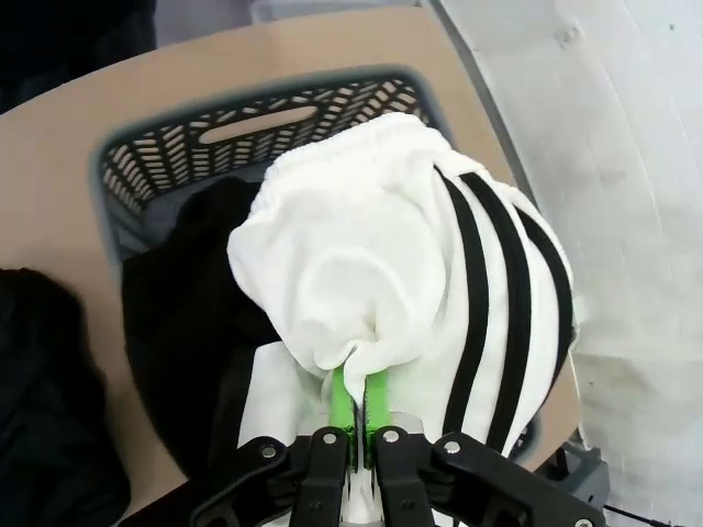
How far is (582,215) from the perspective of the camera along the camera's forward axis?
1371 mm

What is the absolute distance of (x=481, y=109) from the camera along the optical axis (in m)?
0.43

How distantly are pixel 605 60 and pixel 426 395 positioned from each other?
1428 millimetres

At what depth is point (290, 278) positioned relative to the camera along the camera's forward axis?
0.14 metres

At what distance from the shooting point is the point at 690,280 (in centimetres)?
100.5

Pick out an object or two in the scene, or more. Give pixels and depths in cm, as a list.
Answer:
- basket (275, 102): 22.9 cm
- dark clothes (182, 318): 15.3 cm

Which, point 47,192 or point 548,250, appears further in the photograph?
point 47,192

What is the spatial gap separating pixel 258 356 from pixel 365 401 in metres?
0.04

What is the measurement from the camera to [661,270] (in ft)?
3.65

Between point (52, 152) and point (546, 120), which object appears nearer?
point (52, 152)

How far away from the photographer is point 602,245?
4.355 ft

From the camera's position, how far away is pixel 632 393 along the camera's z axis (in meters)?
1.34

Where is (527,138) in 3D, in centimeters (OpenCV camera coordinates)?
(74.2, -52.9, 147.9)

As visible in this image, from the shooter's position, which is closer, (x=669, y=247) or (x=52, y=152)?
(x=52, y=152)

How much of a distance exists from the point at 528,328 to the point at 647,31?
134.6cm

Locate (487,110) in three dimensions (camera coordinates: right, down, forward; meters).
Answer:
(0.597, -0.673, 1.556)

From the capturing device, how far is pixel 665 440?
1.19 meters

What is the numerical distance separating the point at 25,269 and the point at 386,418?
295 millimetres
